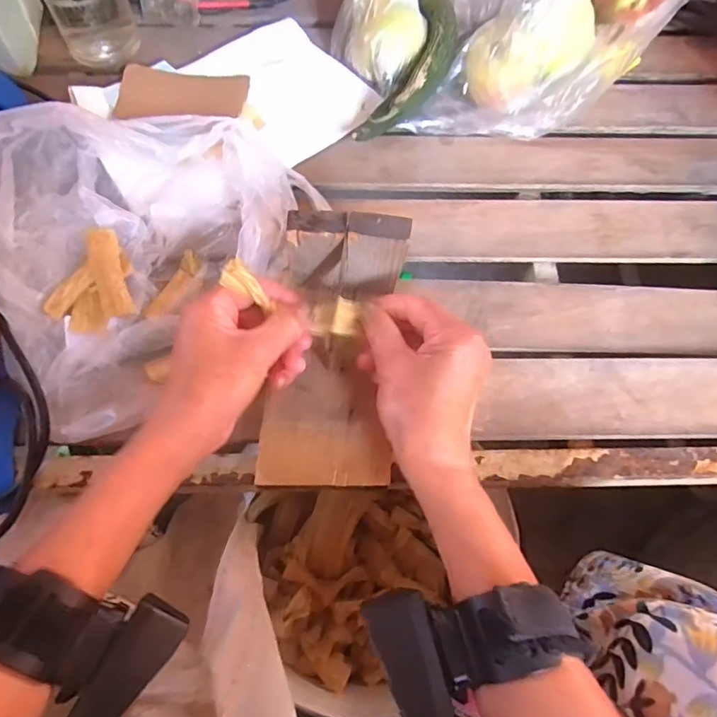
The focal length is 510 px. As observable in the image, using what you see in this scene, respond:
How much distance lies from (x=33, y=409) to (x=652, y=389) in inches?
17.11

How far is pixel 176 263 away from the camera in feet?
1.286

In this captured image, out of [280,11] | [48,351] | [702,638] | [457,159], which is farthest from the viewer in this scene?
[280,11]

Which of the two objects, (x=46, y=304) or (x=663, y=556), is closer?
(x=46, y=304)

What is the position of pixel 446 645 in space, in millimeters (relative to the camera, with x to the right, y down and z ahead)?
(43, 140, 254)

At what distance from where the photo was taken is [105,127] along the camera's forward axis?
1.236 feet

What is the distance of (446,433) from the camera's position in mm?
281

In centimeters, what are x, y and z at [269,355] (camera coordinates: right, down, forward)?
(-5.2, -0.2, 29.8)

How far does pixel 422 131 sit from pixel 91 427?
0.374m

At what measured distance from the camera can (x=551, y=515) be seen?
749mm

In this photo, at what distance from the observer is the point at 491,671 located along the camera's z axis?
235 millimetres

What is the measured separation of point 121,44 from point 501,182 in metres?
0.394

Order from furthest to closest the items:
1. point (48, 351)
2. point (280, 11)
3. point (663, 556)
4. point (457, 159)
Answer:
point (663, 556) → point (280, 11) → point (457, 159) → point (48, 351)

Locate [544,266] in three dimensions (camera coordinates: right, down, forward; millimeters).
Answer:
(153, -77, 430)

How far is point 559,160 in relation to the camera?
1.546 feet

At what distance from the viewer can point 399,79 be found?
17.93 inches

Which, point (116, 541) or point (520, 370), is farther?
point (520, 370)

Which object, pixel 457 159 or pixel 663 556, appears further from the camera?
pixel 663 556

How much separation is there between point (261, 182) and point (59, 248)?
15.8cm

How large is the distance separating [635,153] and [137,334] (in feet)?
1.515

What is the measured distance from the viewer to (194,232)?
396 millimetres

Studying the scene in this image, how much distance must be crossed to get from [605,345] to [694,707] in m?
0.239

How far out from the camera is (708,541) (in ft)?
1.836
